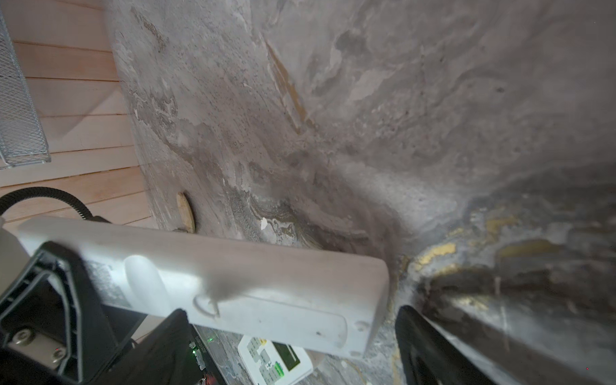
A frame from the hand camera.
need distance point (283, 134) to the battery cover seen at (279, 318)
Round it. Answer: ~9 cm
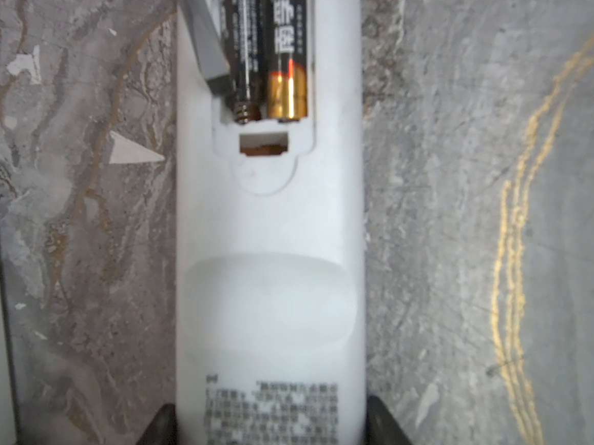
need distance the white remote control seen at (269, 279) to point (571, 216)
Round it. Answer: ~8 cm
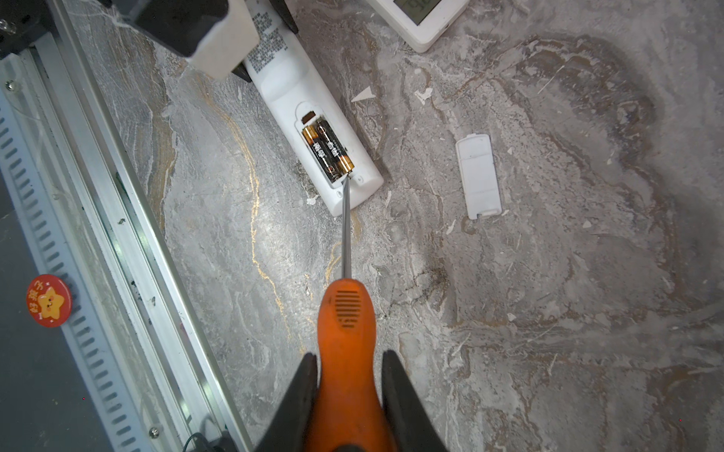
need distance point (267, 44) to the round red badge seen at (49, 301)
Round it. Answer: ~31 cm
